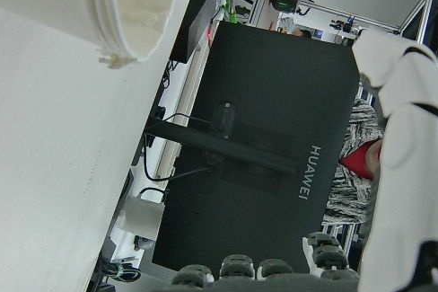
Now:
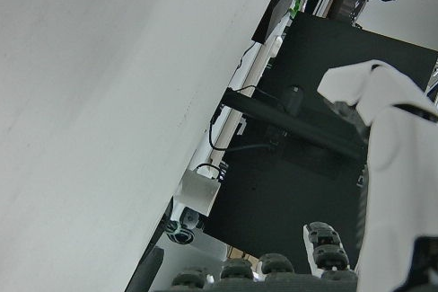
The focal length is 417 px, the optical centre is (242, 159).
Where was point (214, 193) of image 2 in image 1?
[159, 220]
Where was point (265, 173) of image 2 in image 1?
[207, 196]
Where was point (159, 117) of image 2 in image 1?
[53, 199]
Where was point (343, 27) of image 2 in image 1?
[269, 33]
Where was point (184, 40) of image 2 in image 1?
[64, 118]
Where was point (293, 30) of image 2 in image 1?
[219, 41]
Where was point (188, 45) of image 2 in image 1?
[72, 119]
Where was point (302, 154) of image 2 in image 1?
[241, 173]
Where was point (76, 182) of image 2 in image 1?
out of view
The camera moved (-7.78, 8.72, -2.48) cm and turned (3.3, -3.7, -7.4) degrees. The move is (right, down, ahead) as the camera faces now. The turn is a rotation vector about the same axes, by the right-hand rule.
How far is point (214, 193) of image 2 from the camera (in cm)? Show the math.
In image 1: (159, 220)
Lens distortion: small
Without the rotation = (159, 220) rotated by (-3.3, 3.7, 7.4) degrees = (177, 234)
Parallax in y = 234 - 193 = 41 px
Pixels from centre = 234 - 159 = 75 px
Depth = (focal length · move down - pixels from centre · move ahead) / parallax = (417 · 8.72 - 75 · (-2.48)) / 41 = (3636.24 - (-186)) / 41 = 3822.24 / 41 = 93.2 cm
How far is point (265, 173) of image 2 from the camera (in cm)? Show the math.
In image 1: (207, 196)
Lens distortion: small
Without the rotation = (207, 196) rotated by (-3.3, 3.7, 7.4) degrees = (228, 217)
Parallax in y = 217 - 173 = 44 px
Pixels from centre = 217 - 159 = 58 px
Depth = (focal length · move down - pixels from centre · move ahead) / parallax = (417 · 8.72 - 58 · (-2.48)) / 44 = (3636.24 - (-143.84)) / 44 = 3780.08 / 44 = 85.9 cm
